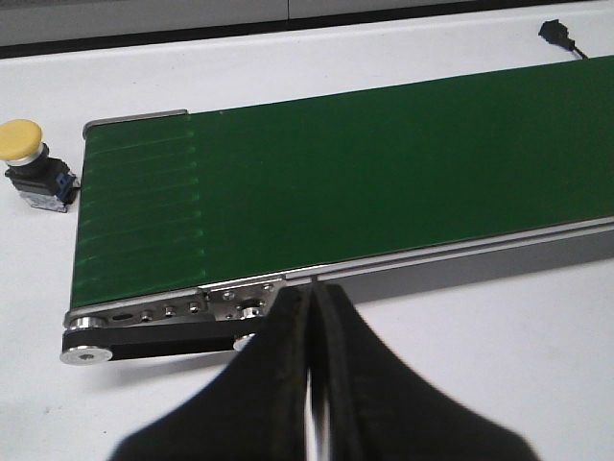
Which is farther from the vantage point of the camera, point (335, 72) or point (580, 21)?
point (580, 21)

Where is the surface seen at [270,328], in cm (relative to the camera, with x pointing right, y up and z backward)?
(-0.7, -2.3, -8.9)

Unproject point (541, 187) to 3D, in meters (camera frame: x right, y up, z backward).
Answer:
(0.163, 0.015, -0.330)

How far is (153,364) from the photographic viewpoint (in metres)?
0.33

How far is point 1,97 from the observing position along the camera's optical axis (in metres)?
0.48

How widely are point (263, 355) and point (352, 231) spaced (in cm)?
23.5

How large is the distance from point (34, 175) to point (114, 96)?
14.2 centimetres

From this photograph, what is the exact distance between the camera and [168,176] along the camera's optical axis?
0.34 m

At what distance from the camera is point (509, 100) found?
37.9cm

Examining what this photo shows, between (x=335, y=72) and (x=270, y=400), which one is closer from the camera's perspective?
(x=270, y=400)

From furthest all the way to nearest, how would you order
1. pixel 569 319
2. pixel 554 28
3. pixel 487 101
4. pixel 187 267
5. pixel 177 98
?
pixel 554 28 → pixel 177 98 → pixel 487 101 → pixel 569 319 → pixel 187 267

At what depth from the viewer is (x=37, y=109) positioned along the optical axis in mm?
469

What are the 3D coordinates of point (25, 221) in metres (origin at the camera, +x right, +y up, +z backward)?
(-0.236, -0.010, -0.397)

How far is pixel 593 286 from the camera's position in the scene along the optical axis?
1.192 ft

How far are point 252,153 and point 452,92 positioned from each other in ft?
0.56

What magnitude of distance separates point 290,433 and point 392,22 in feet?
1.83

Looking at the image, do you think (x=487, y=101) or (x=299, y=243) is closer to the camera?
(x=299, y=243)

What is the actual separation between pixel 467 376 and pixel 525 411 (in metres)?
0.04

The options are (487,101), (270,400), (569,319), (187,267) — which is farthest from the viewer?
(487,101)

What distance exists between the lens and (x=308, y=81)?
0.49 metres

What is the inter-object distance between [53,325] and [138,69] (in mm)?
280

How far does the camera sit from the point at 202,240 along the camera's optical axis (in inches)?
12.05

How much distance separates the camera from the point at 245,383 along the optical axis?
0.07 metres
